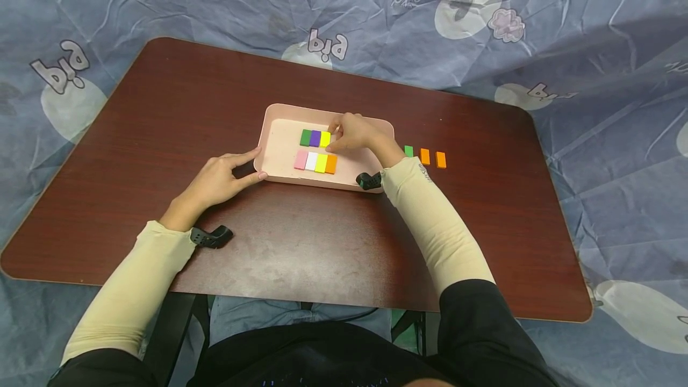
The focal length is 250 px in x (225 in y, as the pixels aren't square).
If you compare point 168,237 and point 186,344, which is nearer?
point 168,237

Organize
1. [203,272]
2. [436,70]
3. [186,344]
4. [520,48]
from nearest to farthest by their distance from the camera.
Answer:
[203,272], [520,48], [436,70], [186,344]

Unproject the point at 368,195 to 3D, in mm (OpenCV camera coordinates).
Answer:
(64, 4, 521)

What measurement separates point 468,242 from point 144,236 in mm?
437

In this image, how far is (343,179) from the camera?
508 mm

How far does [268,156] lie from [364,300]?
0.349 meters

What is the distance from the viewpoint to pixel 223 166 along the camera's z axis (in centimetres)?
40.0

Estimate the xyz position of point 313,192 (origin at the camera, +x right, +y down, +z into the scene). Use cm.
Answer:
(-4.6, -0.2, 49.8)

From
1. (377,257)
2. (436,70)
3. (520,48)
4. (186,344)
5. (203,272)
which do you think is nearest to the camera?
(203,272)

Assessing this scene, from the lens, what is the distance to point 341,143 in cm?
49.2

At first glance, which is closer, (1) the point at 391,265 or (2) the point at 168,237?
(2) the point at 168,237

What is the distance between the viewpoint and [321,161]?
0.519 meters

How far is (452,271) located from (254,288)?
29.6cm

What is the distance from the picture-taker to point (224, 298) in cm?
55.8

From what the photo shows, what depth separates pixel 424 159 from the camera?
0.575 metres

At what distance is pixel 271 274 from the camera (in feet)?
1.370

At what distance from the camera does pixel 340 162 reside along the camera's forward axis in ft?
1.726

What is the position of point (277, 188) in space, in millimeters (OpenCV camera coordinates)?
(-114, -10, 487)

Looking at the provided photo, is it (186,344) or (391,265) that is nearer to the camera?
(391,265)

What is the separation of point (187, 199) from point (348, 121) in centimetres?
30.7

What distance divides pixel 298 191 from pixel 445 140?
37.9 centimetres

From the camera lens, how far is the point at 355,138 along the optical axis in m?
0.460

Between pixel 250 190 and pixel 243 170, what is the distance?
0.057m
